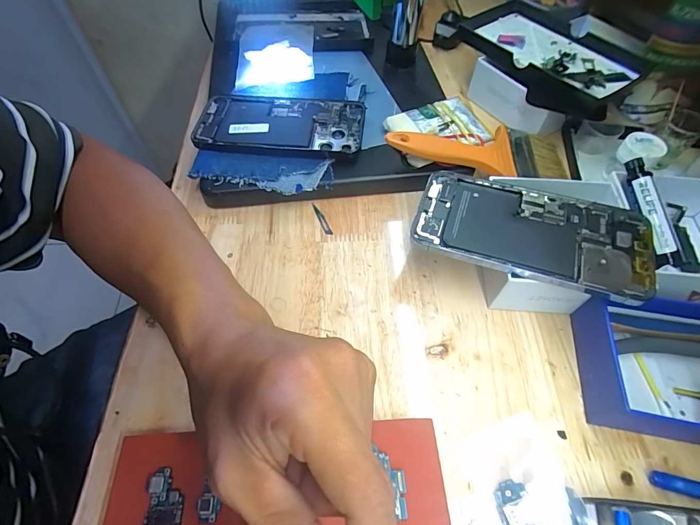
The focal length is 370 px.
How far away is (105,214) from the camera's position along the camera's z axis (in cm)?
24.8

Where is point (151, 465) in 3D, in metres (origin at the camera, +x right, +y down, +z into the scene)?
(-0.119, 0.121, 0.220)

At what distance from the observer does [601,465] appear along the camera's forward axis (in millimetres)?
232

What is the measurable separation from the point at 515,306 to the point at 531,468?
111mm

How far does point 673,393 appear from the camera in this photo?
0.253 meters

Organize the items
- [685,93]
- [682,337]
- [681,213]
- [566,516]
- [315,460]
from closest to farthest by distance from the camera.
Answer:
[315,460] → [566,516] → [682,337] → [681,213] → [685,93]

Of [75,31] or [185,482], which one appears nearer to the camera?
[185,482]

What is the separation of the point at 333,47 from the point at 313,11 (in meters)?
0.072

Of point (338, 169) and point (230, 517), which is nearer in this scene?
point (230, 517)

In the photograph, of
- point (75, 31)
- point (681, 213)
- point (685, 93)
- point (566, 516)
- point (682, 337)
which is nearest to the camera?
point (566, 516)

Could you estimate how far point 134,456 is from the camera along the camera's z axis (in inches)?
8.80

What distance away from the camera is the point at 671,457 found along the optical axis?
0.771 ft

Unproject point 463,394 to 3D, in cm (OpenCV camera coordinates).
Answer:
(7.8, 9.1, 25.5)

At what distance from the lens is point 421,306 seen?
29.0cm

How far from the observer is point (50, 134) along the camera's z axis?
26.4 cm

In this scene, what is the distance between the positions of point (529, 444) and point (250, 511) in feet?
0.565

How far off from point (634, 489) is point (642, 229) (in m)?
0.167

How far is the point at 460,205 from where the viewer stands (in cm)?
28.0

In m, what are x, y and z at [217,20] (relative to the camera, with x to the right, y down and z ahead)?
(-0.201, -0.365, 0.558)

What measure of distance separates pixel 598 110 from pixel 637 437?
271 millimetres

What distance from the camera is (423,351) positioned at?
27.1 centimetres

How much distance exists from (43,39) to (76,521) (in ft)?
2.725

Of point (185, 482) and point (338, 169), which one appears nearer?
point (185, 482)
